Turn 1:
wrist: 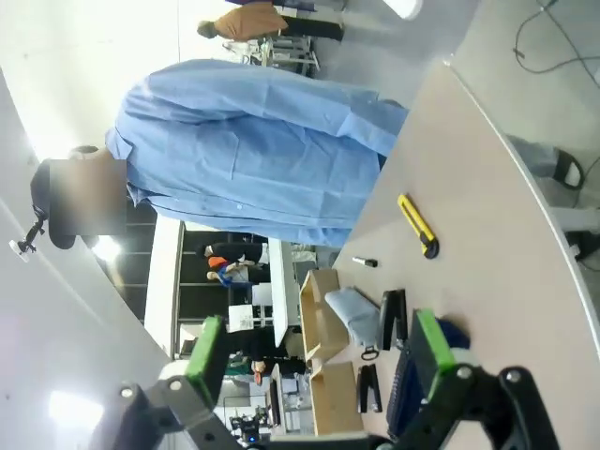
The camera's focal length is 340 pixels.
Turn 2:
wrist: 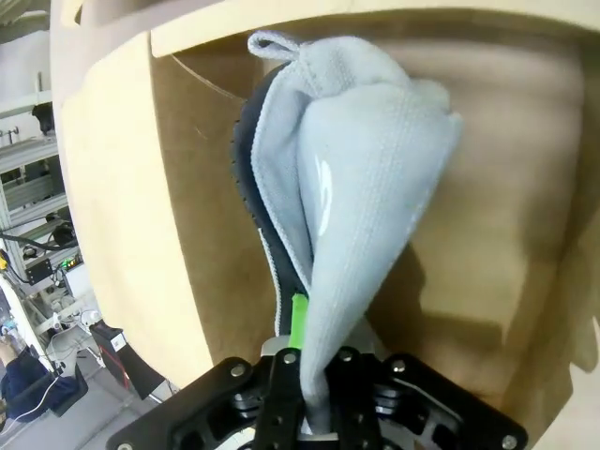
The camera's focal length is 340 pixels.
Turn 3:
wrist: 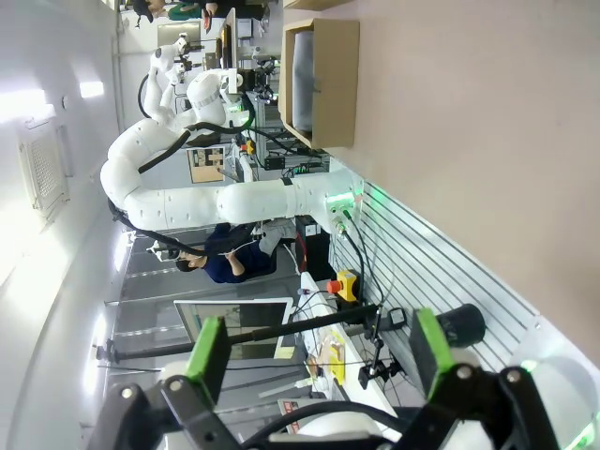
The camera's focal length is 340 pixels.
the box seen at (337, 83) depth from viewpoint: 0.567 meters
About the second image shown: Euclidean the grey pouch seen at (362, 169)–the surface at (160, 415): 0.089 meters
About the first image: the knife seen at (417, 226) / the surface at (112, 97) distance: 4.920 meters
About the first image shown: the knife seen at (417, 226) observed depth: 0.543 meters
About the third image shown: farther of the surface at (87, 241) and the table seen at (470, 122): the surface at (87, 241)
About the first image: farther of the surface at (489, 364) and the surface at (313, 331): the surface at (313, 331)
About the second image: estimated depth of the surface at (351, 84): 0.089 meters
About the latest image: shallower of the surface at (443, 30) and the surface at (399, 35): the surface at (443, 30)
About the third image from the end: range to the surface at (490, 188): 0.385 meters
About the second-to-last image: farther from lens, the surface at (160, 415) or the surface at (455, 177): the surface at (455, 177)
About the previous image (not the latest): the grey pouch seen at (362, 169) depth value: 0.078 meters
